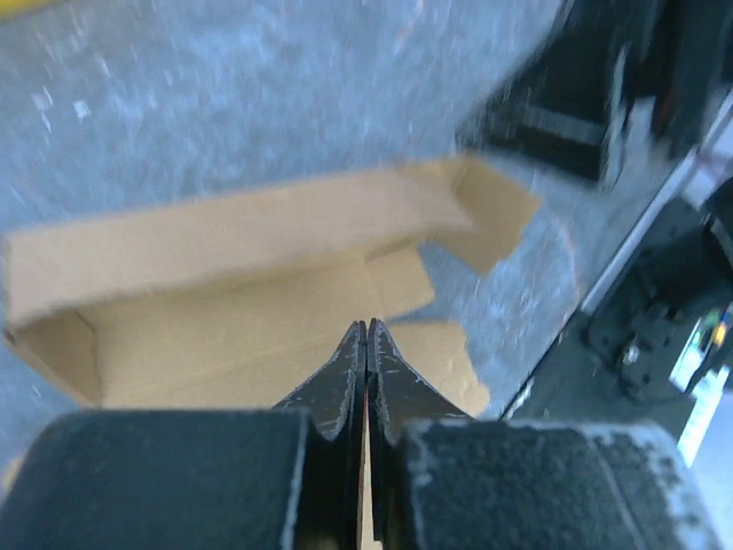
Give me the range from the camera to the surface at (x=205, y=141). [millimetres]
322 millimetres
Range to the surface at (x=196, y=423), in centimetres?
3.4 centimetres
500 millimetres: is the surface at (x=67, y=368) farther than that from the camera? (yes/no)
no
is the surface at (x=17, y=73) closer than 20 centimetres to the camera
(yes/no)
no
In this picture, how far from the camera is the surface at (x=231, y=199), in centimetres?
21.0 centimetres
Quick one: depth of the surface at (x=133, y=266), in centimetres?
18.5 centimetres
